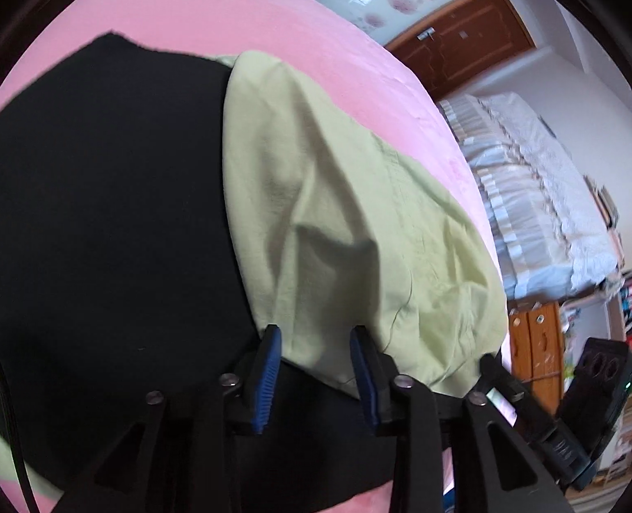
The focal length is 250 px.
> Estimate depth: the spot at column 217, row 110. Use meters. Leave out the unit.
0.142
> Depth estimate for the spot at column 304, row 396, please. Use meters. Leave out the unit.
0.113
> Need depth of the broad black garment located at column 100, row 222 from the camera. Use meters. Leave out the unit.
0.082
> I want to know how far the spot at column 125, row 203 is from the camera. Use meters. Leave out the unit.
0.092
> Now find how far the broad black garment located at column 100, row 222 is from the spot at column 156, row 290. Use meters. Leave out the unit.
0.043
